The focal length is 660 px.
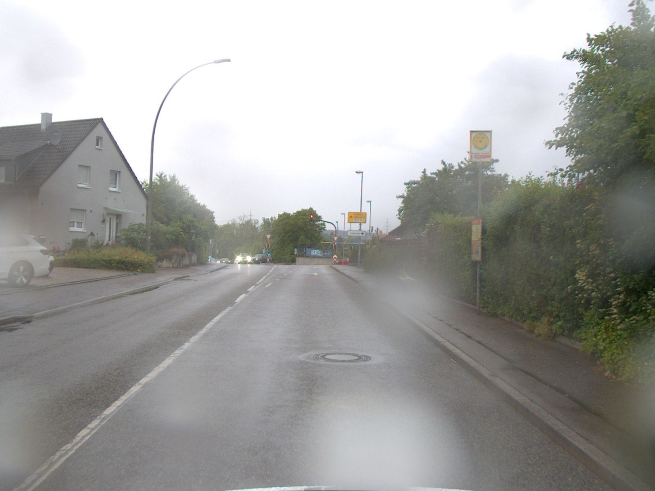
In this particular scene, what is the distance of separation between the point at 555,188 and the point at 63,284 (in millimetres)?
14944

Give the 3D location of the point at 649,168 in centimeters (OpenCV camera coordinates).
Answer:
(308, -70, 634)

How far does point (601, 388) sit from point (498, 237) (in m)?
6.01

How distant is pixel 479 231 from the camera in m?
13.8

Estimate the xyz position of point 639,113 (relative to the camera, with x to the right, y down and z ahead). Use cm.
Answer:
(248, -100, 527)

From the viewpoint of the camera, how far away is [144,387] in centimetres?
702

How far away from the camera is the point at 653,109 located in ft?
17.0

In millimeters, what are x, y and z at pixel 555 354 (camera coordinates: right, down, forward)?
(2993, 1366, 8719)

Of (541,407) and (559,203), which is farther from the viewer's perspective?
(559,203)

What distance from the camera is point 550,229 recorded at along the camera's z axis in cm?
983

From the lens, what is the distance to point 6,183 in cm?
4026

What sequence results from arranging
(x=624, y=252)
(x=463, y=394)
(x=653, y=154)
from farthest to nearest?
(x=624, y=252), (x=463, y=394), (x=653, y=154)

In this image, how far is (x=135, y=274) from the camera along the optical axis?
2820 cm

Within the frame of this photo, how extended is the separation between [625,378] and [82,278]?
20.6 m

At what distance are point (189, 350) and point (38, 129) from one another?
133ft

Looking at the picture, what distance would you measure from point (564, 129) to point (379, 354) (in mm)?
3996

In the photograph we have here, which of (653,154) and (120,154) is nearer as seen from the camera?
(653,154)

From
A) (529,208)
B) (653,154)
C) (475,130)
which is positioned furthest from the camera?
(475,130)

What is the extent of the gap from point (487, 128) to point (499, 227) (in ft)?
8.43

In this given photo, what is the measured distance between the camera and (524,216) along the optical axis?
36.1 ft

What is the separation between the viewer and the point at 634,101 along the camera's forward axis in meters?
5.84

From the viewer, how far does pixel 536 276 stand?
1055 cm
